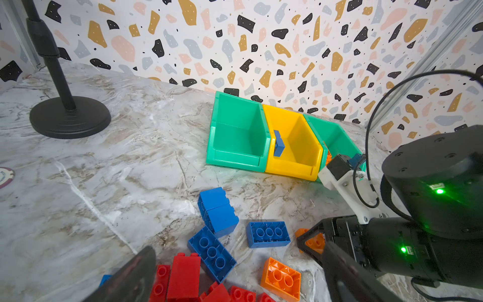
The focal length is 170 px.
Q1. how far left-right is the yellow container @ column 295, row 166 relative to the hand
Give it in inches. A rough figure will do. Answer in JSON. Use signs: + is right.
A1. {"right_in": 5}

Q2. How far ahead along the tool axis is the blue brick @ column 218, row 262 from the TCP (inches)? A rough figure will do. Answer in JSON.
A2. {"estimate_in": 3}

Q3. Is the gap between the fingertips and the orange lego @ column 280, row 278 smaller than 5 inches? Answer in JSON.
A3. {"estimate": false}

Q4. Give me the side offset to the blue brick @ column 218, row 262, measured from the fingertips. Give it in inches. A rough figure will do. Answer in JSON. Count right as positive.
A4. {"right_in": -1}

Q5. Along the approach direction, how far is the yellow container past the fingertips (inches)? A rough figure will do. Answer in JSON.
A5. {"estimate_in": 10}

